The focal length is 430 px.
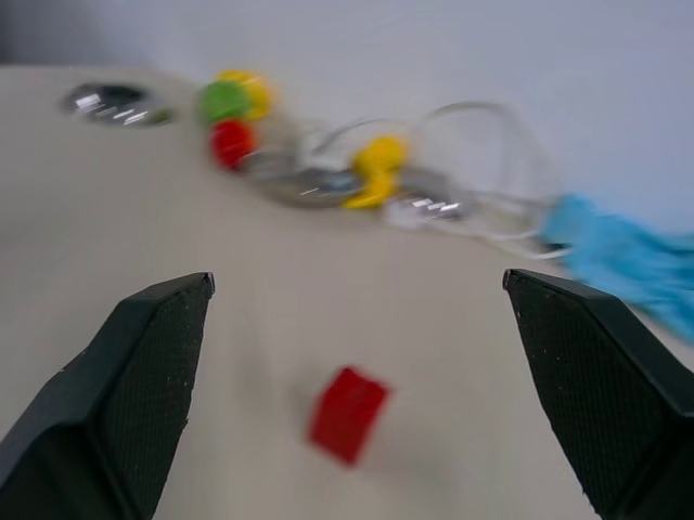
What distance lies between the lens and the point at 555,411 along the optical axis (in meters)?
0.080

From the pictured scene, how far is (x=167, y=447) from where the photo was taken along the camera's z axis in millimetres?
74

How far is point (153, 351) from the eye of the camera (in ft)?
0.226

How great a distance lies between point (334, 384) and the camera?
0.224 meters

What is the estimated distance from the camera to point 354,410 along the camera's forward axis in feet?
0.703

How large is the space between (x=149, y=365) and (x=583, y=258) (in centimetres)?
52.9

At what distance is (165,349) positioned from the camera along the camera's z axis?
7.4 centimetres

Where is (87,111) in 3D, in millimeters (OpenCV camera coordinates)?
(-379, -222, 636)

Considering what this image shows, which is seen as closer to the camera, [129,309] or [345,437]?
[129,309]

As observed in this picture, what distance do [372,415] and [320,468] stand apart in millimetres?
43

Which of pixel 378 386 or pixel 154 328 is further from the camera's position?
pixel 378 386

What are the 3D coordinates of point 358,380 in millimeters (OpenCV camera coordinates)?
(10, 65, 225)

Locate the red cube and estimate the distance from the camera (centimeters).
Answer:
(348, 414), 21.5 centimeters

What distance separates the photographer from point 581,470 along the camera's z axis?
2.85 inches

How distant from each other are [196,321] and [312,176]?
0.462 meters

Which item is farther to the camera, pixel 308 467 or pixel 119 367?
pixel 308 467

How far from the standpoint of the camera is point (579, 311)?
73mm
